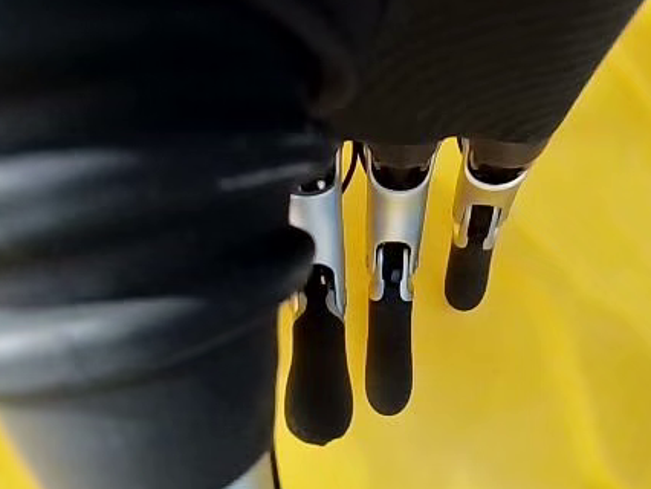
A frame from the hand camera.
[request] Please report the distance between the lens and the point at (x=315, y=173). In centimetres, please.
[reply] 6.2 centimetres.
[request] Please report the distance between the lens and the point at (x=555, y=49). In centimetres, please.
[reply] 6.9 centimetres.
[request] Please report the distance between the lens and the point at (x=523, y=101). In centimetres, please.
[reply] 7.8 centimetres.
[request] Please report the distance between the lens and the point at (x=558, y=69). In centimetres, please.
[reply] 7.3 centimetres.
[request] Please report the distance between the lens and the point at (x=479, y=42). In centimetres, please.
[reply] 6.5 centimetres.
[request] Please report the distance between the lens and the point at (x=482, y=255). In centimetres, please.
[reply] 14.4 centimetres.
